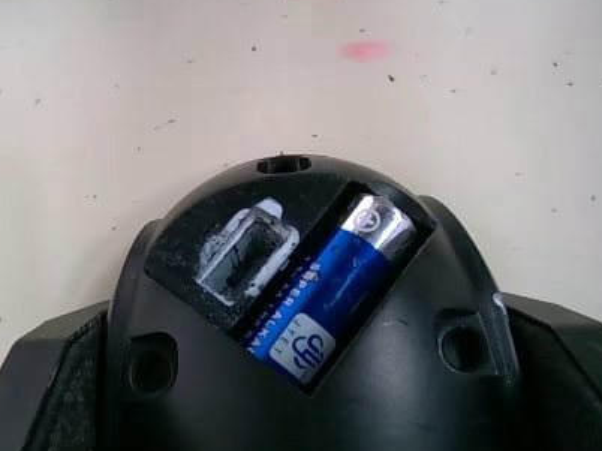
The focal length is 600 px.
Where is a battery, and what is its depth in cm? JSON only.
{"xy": [297, 333], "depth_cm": 7.9}
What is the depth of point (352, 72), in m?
0.118
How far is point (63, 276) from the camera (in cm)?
10.6
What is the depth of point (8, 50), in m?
0.123
